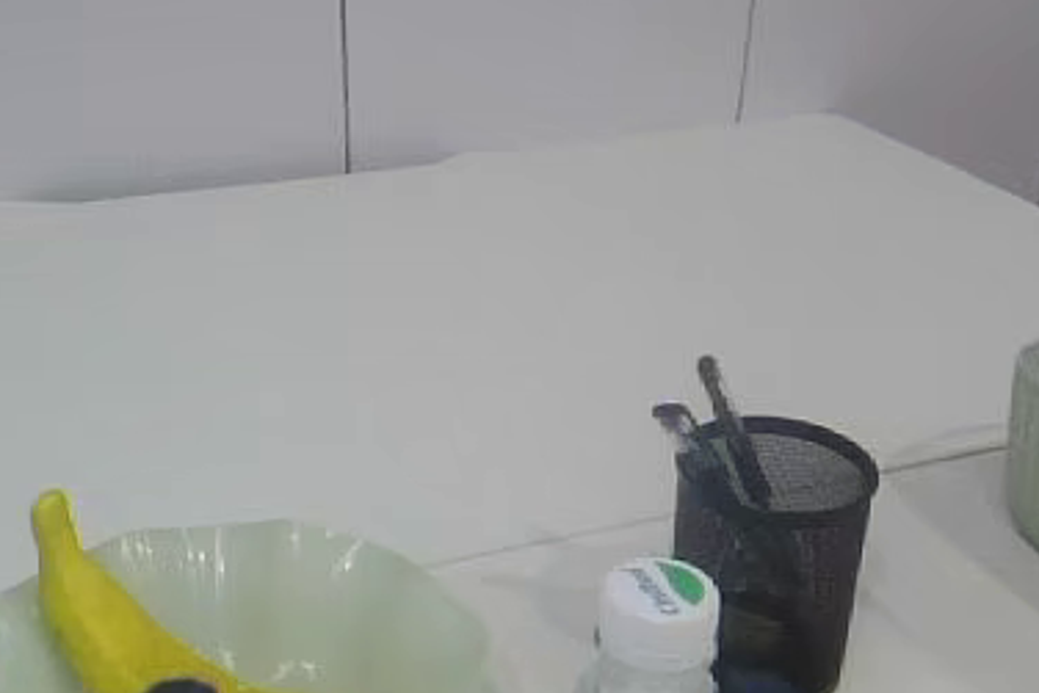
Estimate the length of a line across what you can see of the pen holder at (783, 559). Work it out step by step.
Actual size: about 7.6 cm
Edge pixels: (674, 535), (859, 572)
Size in pixels = sqrt((859 - 674)^2 + (572 - 535)^2) = 189 px
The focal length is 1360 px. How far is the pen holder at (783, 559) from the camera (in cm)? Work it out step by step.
Distance from the camera = focal length * actual size / size in pixels = 1360 * 7.6 / 189 = 54.7 cm
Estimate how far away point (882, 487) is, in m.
0.753
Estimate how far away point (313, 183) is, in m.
1.167
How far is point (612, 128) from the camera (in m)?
1.276
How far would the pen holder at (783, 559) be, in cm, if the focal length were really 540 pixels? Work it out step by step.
Distance from the camera = focal length * actual size / size in pixels = 540 * 7.6 / 189 = 21.7 cm
